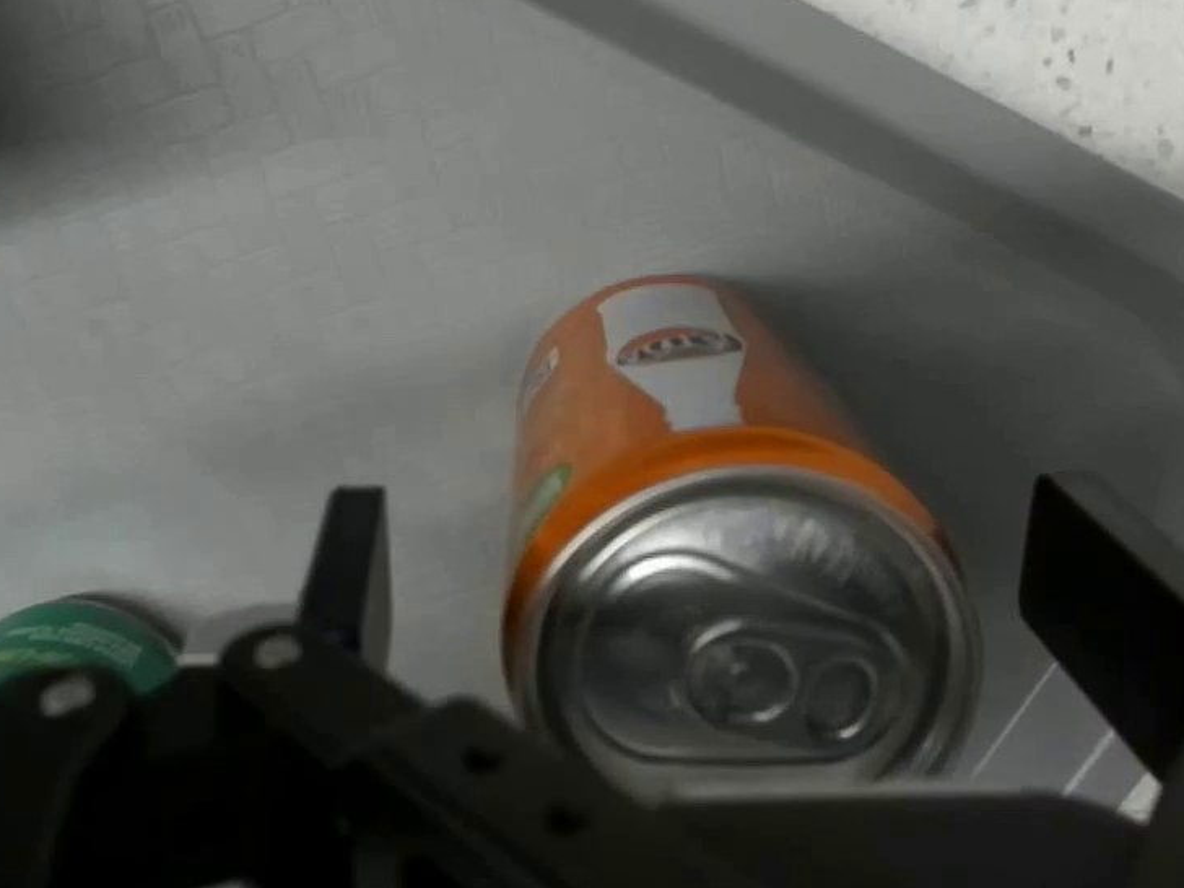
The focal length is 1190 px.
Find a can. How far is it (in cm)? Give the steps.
Pixel: (737, 617)
Opposite edges: (514, 543), (935, 522)
Size in the image = √((935 − 514)² + (543 − 522)²) = 422 px
Physical size ≈ 4.8 cm
Distance = focal length × physical size / size in the image = 1190 × 4.8 / 422 = 13.5 cm
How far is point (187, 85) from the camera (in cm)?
22.3
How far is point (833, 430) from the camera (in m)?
0.145
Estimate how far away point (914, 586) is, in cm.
13.3
